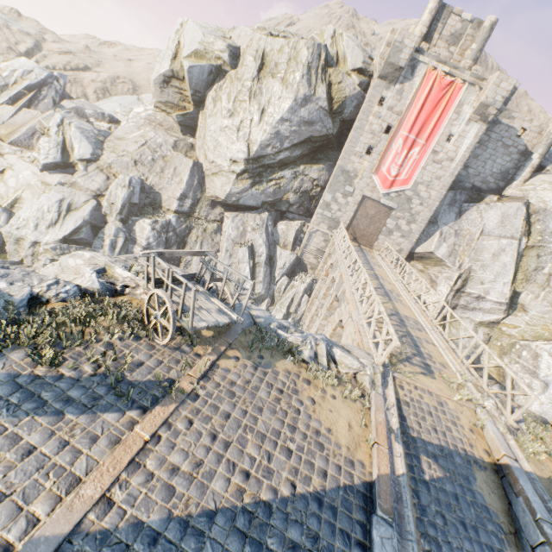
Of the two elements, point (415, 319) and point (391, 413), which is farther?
point (415, 319)

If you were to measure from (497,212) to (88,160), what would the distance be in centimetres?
3507

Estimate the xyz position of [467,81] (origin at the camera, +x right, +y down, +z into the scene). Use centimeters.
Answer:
(1376, -1401, 1988)

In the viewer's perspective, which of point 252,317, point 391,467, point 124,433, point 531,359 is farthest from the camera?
point 531,359

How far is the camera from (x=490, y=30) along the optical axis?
73.3ft

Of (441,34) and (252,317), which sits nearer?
(252,317)

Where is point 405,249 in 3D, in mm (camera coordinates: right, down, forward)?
(11633, -2357, 24734)

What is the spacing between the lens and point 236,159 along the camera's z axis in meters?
23.2

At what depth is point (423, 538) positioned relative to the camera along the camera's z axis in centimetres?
520

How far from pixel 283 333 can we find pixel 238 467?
3866mm

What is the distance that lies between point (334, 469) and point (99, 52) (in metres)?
74.5

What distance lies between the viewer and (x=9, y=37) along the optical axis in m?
38.4

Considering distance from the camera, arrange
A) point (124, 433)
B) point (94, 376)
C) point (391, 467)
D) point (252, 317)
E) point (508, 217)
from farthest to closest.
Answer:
1. point (508, 217)
2. point (252, 317)
3. point (391, 467)
4. point (94, 376)
5. point (124, 433)

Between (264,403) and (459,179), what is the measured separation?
91.3 ft

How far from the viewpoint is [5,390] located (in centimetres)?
417

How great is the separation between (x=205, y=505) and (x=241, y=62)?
30121mm

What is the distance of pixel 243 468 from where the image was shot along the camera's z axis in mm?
4469

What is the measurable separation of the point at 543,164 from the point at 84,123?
1598 inches

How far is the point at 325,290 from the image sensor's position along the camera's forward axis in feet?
66.1

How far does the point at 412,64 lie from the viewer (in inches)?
786

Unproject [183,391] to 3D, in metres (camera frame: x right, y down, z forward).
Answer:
(-1.72, 2.13, 5.12)

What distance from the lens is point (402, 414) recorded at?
24.2 ft

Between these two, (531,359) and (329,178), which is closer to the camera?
(531,359)
